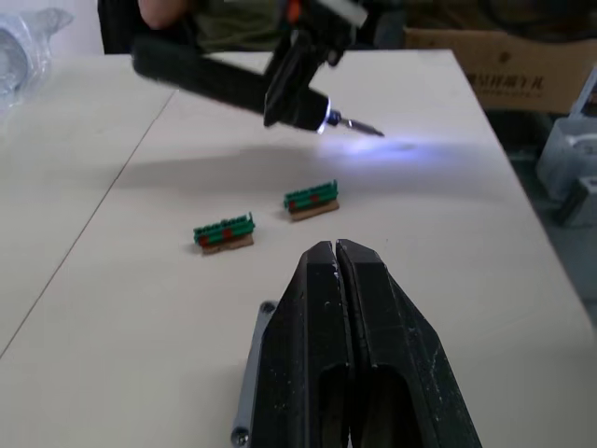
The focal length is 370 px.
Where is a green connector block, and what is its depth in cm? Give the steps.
Location: (308, 198)
Endpoints: (284, 204), (336, 189)
Apparent size = √((336 - 284)² + (204 - 189)²) = 54 px
Physical size ≈ 4.8 cm
Depth = focal length · physical size / apparent size = 370 · 4.8 / 54 = 32.9 cm
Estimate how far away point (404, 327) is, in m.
0.064
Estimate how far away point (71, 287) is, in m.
0.283
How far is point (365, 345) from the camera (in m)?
0.061
